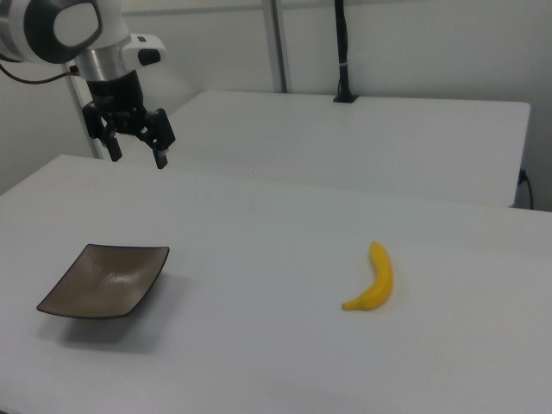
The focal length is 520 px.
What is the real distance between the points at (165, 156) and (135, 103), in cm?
10.1
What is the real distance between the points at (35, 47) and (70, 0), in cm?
7.2
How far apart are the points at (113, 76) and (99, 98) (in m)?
0.05
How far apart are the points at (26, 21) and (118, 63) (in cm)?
15.0
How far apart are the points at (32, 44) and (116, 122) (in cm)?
22.0
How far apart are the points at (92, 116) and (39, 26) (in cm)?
24.3
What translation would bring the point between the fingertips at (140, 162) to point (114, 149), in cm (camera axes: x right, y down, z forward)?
-4.4, -2.2, 0.0
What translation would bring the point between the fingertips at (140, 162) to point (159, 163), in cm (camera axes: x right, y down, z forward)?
4.1, 0.4, -3.0
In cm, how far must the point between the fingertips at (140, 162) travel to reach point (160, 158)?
5.6
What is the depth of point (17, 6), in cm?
61.6
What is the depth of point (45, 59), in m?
0.65
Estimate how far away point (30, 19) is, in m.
0.61
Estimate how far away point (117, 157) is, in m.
0.91
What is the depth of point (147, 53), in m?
0.77
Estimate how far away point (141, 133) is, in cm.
82.7
